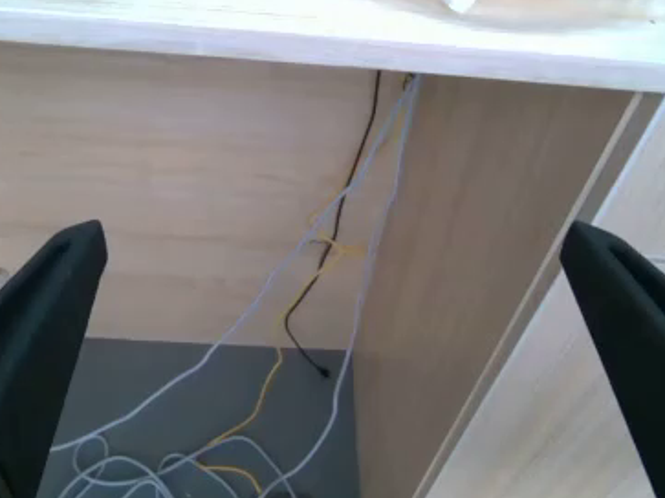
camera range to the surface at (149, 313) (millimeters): 1213
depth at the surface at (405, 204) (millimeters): 897
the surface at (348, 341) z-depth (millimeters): 1270
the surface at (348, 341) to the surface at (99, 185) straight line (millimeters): 582
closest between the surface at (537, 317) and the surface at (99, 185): surface at (537, 317)
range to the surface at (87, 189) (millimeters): 996
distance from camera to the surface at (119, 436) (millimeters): 1120
